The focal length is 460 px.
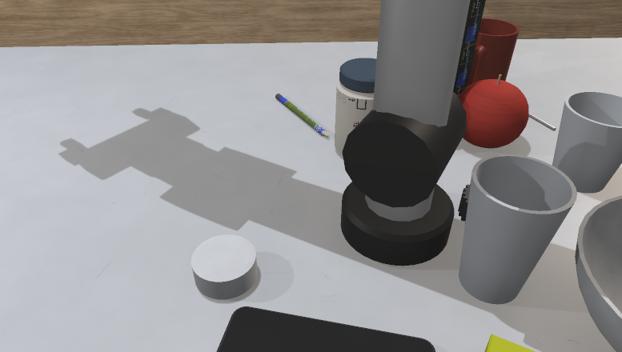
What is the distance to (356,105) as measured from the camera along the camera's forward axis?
466mm

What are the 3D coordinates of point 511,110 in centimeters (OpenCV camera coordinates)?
(21.1, -6.8, 48.5)

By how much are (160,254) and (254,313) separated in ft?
0.363

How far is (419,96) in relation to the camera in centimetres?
31.5

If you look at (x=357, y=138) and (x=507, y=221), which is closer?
(x=507, y=221)

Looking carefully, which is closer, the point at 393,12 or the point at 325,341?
the point at 393,12

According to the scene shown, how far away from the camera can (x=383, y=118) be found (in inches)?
12.81

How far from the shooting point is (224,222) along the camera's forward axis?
1.420ft

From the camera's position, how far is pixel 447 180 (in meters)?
0.485

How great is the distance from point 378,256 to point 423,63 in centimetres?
16.4

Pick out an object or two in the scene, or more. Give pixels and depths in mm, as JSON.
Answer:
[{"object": "cap", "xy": [224, 266], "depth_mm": 361}, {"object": "cup", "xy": [596, 142], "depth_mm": 427}, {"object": "pen", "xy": [302, 115], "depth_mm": 580}]

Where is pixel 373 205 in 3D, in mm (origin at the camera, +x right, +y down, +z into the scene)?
(52, 25, 389)

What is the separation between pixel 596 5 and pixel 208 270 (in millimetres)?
891

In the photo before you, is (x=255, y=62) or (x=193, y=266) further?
(x=255, y=62)

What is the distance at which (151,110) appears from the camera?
1.985 feet

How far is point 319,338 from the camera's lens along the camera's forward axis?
32.5 centimetres

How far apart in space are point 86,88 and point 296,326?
50.1 cm

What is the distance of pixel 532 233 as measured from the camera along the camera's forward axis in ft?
0.989
